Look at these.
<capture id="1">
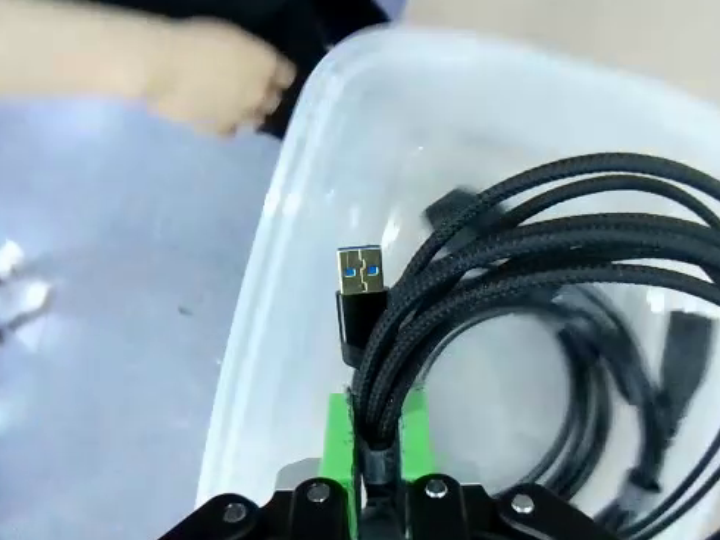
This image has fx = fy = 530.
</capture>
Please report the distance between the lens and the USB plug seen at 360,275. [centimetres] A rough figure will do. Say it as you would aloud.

Fifteen centimetres

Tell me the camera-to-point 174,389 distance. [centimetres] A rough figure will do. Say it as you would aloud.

One hundred forty-four centimetres

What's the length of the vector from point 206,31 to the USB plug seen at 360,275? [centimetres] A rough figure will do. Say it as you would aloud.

Twenty-nine centimetres

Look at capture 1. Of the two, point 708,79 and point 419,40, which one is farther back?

Point 708,79

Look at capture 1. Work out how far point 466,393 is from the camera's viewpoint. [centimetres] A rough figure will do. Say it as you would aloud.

Thirty centimetres

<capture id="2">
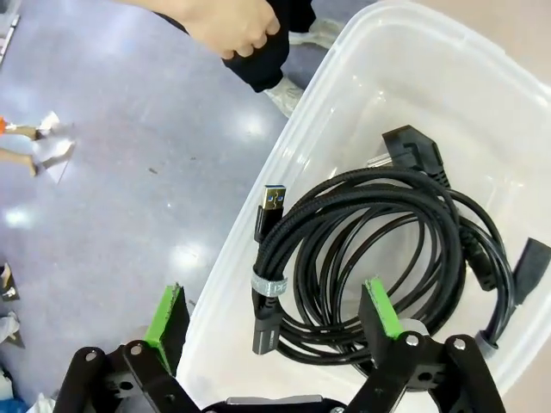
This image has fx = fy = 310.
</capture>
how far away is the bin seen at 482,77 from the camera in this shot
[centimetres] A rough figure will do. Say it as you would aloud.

Fifteen centimetres

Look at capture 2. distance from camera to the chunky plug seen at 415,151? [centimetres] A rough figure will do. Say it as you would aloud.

Twenty-one centimetres

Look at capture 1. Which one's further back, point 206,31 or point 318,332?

Point 206,31

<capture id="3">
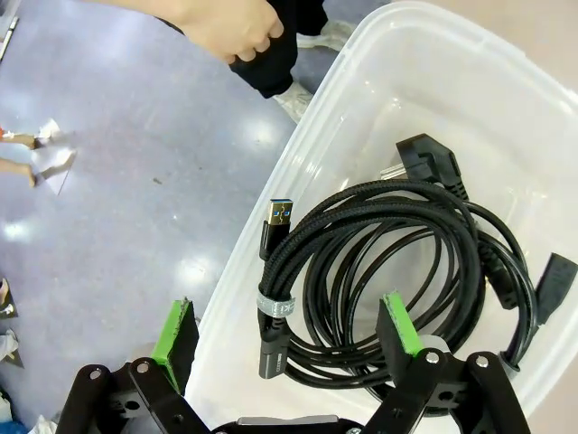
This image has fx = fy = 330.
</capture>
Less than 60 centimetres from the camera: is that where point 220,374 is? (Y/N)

Y

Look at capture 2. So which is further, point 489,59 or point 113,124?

Point 113,124

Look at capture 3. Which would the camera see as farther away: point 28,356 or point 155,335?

Point 28,356

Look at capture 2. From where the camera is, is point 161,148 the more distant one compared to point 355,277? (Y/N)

Y

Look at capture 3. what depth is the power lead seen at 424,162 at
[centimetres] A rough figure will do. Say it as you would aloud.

Twenty-one centimetres

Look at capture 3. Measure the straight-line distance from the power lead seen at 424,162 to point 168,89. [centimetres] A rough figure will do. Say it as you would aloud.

One hundred thirty-one centimetres

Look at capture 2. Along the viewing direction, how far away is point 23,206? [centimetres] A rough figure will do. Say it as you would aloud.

One hundred sixty-one centimetres

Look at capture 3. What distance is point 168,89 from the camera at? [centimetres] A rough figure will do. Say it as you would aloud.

One hundred twenty-five centimetres

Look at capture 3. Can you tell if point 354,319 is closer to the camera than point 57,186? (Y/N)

Y

